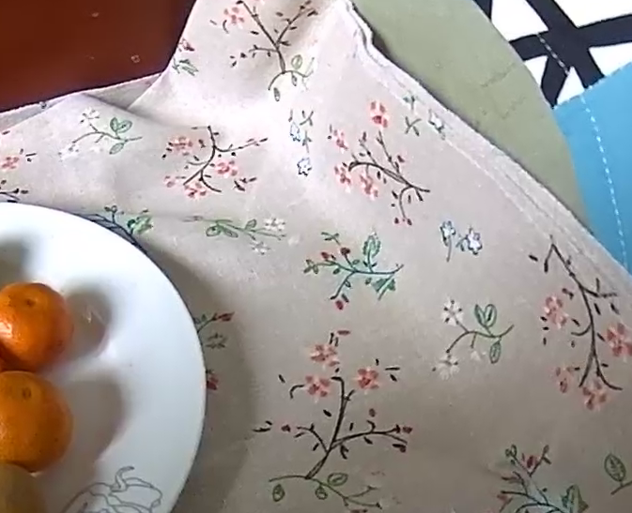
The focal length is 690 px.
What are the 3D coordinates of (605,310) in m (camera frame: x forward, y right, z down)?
(0.205, 0.090, 0.013)

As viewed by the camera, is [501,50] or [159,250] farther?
[159,250]

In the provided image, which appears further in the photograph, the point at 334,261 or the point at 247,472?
the point at 334,261

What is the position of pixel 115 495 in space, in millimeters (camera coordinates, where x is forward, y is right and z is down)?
(203, -63, 74)

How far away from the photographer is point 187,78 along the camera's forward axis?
1.221 feet

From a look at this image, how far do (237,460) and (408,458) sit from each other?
6.2 cm

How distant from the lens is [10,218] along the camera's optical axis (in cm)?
28.7

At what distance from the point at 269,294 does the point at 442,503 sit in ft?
0.370

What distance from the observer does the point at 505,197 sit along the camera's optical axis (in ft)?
0.762

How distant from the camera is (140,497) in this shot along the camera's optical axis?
0.661 ft

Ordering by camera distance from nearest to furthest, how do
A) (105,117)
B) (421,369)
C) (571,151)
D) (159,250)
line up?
(571,151) → (421,369) → (159,250) → (105,117)

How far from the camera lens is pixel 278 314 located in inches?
11.21

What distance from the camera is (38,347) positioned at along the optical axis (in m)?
0.229

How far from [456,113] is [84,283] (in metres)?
0.159

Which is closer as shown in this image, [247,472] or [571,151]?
[571,151]

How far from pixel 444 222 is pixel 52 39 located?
0.724 feet

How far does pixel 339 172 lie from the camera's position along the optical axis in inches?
12.43

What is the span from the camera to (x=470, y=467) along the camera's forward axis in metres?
0.240

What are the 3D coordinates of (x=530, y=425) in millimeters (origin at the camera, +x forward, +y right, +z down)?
(233, 76, 56)

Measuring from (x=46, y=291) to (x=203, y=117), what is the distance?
6.50 inches

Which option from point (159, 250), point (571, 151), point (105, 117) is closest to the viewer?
point (571, 151)

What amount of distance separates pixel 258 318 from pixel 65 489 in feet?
0.352

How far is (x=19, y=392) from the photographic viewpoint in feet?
0.663
